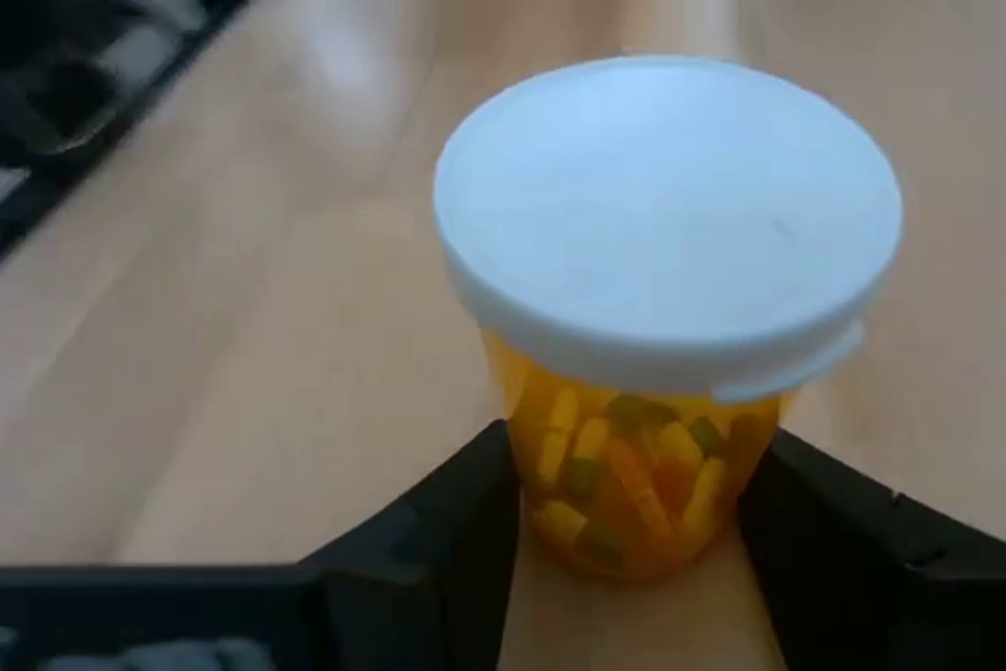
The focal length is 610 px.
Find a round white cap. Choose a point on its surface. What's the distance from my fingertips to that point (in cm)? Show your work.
Where the fingertips would meet: pixel (624, 440), depth ≈ 10.9 cm
Round white cap: pixel (667, 202), depth ≈ 5.8 cm
Ahead = object depth - fingertip depth = 5.8 - 10.9 = -5.1 cm
Right of the fingertips ≈ -0.1 cm
Down from the fingertips ≈ -3.2 cm
Distance = √(ahead² + right² + down²) = √((-5.1)² + (-0.1)² + (-3.2)²) = 6.0 cm
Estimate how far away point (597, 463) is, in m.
0.067
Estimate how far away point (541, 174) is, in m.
0.061
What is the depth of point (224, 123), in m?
0.194
